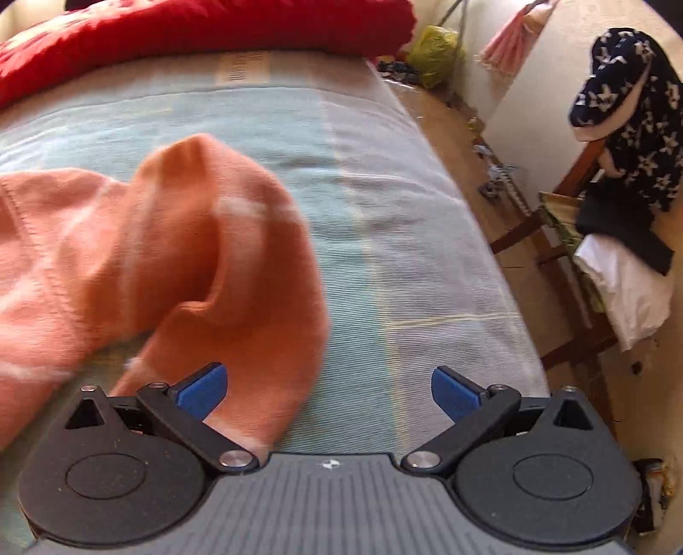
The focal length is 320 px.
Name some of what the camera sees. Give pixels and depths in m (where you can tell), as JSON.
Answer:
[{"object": "navy star-print garment", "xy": [631, 115]}, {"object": "wooden chair", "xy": [585, 343], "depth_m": 0.541}, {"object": "wooden floor", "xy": [482, 157], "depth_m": 1.145}]

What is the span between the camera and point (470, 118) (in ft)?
4.880

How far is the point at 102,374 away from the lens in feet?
0.533

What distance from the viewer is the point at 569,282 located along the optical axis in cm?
100.6

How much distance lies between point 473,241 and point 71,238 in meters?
0.387

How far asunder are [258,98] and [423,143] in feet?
0.771

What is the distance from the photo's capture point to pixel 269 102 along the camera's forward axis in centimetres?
33.5

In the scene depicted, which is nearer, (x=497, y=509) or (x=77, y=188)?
(x=497, y=509)

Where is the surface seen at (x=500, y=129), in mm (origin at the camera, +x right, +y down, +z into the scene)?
(808, -786, 1216)

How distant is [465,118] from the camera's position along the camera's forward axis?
1531 millimetres

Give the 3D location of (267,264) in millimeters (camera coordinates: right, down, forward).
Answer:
(-35, -16, 170)

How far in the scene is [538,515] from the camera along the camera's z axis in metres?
0.035

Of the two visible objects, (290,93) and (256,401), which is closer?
(256,401)

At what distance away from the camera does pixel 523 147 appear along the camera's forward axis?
43.55 inches

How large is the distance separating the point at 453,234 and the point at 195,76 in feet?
1.349

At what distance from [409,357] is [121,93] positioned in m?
0.489

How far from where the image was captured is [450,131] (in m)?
1.409

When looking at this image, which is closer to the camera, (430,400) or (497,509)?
(497,509)
